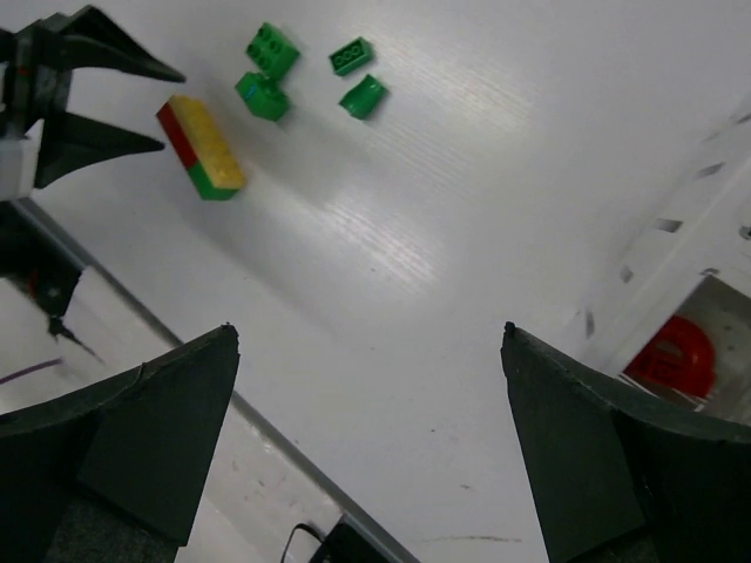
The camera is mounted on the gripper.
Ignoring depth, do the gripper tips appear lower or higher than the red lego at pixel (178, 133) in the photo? In the photo, the gripper tips appear lower than the red lego at pixel (178, 133).
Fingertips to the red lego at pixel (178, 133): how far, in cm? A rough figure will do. It's 36cm.
